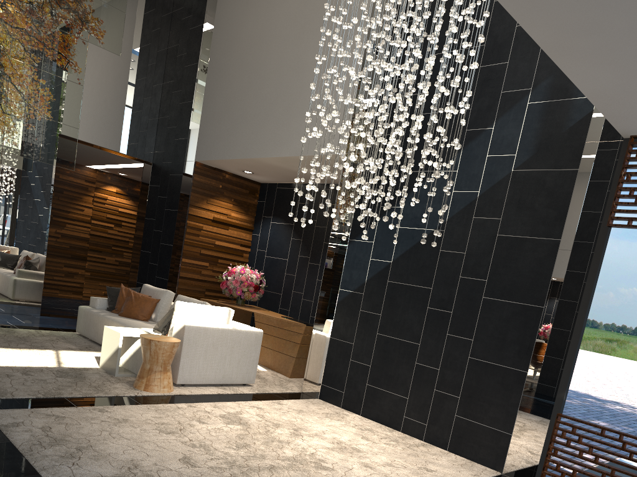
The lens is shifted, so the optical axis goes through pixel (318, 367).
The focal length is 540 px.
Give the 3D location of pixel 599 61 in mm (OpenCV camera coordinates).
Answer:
(1544, -1682, 2949)

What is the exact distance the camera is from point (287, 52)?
6.78m

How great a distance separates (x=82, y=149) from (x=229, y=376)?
5.88m

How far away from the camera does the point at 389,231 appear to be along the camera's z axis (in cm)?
560

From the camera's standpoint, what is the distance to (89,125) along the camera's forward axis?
8355 mm

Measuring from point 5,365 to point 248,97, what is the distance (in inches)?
186

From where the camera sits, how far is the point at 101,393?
482 cm

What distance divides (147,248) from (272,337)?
3267 mm

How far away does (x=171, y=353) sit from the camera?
5216 millimetres

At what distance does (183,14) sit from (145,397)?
22.7 ft

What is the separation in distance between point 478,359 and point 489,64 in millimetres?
2669

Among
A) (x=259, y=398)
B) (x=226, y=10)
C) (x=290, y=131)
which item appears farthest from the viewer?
(x=226, y=10)

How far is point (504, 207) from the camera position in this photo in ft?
15.5

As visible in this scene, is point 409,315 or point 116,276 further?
point 116,276

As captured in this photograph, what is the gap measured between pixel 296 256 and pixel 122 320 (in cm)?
300

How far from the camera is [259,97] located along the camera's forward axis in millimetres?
7155

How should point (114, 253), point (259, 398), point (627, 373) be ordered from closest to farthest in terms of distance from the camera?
point (627, 373) → point (259, 398) → point (114, 253)

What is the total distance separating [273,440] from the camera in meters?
4.39

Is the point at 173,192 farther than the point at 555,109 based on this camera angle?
Yes

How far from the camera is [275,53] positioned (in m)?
6.94

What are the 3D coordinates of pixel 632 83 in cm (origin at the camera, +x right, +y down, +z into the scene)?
(183, -166, 313)

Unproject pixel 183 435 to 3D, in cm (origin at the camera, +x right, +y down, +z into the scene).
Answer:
(-103, 52, 409)

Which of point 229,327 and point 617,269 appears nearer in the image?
point 617,269
